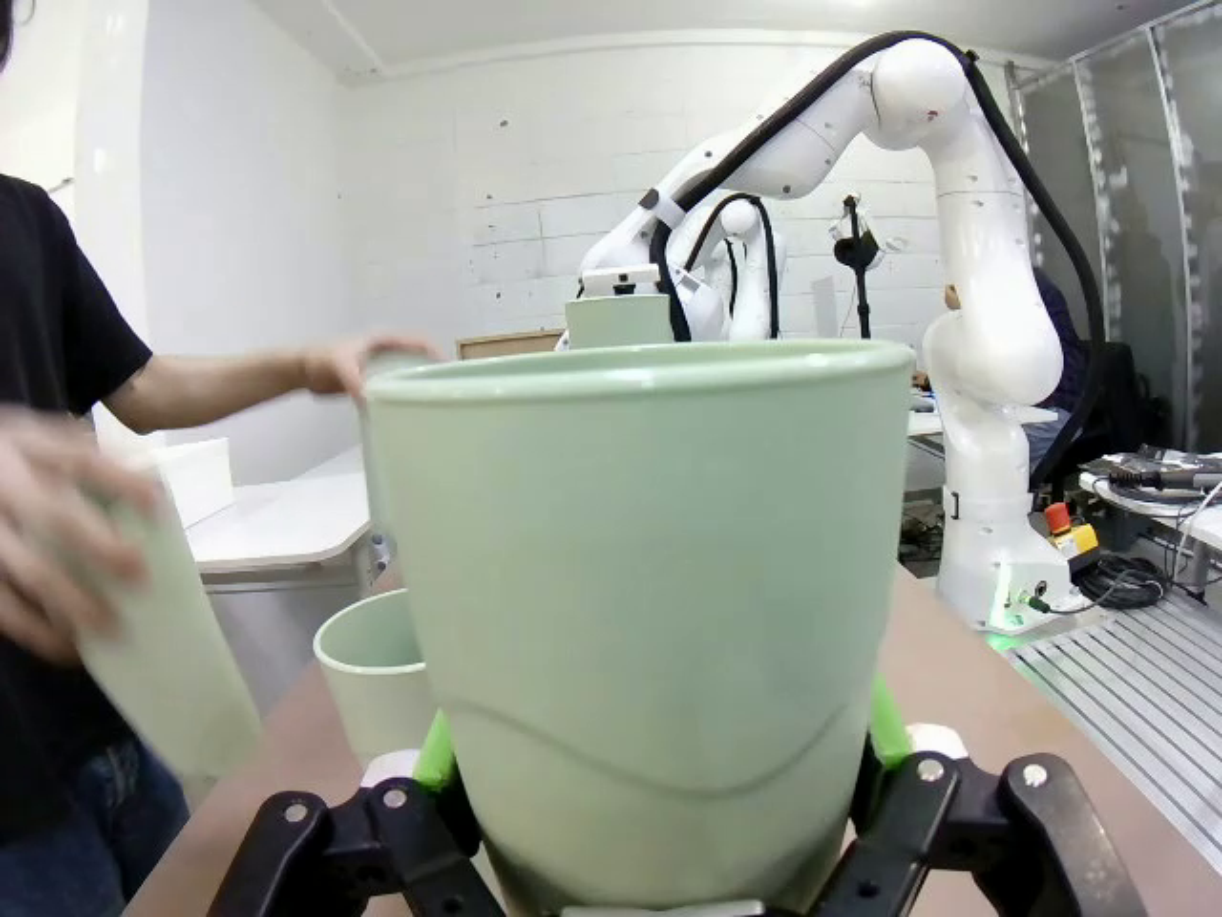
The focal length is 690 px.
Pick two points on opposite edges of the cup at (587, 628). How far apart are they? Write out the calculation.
Real size ~ 6.4 cm
Opposite edges: (420, 634), (884, 619)
Size in pixels = sqrt((884 - 420)**2 + (634 - 619)**2) = 464 px
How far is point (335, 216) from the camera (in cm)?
310.1
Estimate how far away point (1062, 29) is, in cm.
269.6
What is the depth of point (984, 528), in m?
0.773
